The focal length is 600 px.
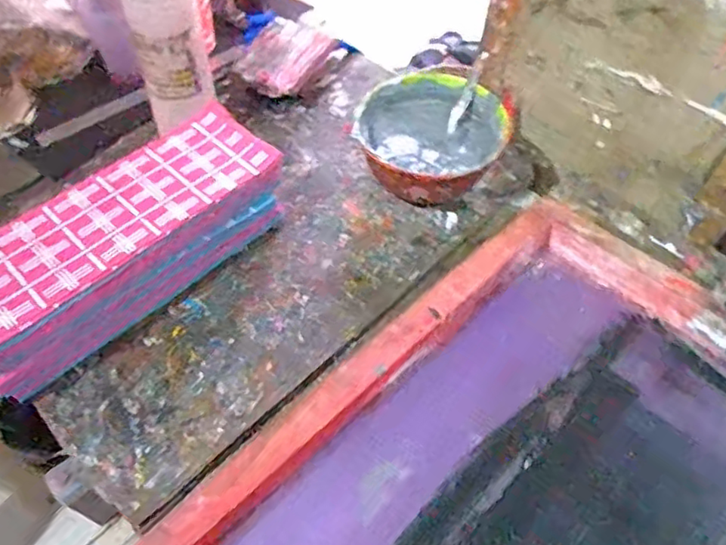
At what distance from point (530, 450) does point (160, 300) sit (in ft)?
1.288

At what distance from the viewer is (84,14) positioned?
80.9 centimetres

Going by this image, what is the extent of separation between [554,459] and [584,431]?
0.042 meters

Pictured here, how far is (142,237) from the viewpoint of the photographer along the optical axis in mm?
592

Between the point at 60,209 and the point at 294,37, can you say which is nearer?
the point at 60,209

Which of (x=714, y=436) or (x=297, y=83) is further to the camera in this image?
(x=297, y=83)

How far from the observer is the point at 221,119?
685mm

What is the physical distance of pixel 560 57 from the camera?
787 mm

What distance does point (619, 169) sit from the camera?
81.3cm

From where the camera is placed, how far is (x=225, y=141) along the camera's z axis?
66.8cm

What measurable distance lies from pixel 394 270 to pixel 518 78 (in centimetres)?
33.8

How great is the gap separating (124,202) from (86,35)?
0.363 metres

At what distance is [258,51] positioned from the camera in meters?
0.872

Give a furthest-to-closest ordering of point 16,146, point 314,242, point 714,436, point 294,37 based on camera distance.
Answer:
point 294,37 > point 16,146 > point 314,242 > point 714,436

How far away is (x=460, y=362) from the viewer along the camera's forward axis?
0.592 m

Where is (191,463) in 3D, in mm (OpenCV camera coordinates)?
(-155, 173, 525)

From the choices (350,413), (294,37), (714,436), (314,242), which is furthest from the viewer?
(294,37)

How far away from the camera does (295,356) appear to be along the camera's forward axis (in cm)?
60.7

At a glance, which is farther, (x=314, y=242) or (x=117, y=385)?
(x=314, y=242)

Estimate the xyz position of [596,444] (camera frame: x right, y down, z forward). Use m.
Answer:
(0.210, 0.156, 0.555)

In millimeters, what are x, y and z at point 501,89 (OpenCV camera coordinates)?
(184, -244, 855)

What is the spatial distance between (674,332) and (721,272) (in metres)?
0.072

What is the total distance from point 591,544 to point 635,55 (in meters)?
0.538
